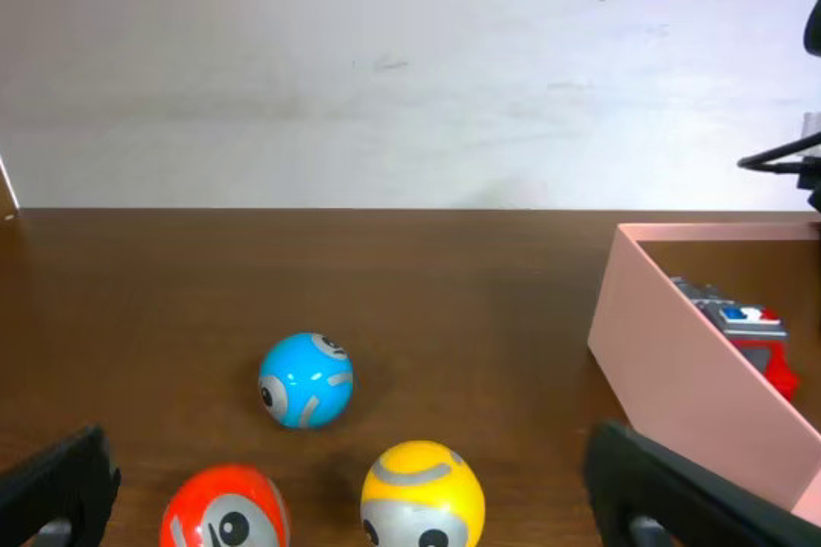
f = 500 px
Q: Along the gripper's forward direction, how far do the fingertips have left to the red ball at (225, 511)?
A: 72mm.
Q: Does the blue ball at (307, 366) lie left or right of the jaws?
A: Left.
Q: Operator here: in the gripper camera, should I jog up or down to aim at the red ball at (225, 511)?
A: Down.
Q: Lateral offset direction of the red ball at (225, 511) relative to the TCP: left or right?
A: Left.
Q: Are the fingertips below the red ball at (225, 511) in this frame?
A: No.
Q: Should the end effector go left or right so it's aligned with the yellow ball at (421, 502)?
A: Right.
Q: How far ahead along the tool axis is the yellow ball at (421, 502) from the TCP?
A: 78mm.
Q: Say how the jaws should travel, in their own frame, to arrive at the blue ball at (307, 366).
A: 27mm to the left, 107mm down, 169mm forward.
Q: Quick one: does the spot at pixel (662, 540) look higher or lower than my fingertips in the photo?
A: Lower.
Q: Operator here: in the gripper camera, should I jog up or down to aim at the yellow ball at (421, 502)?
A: Down.
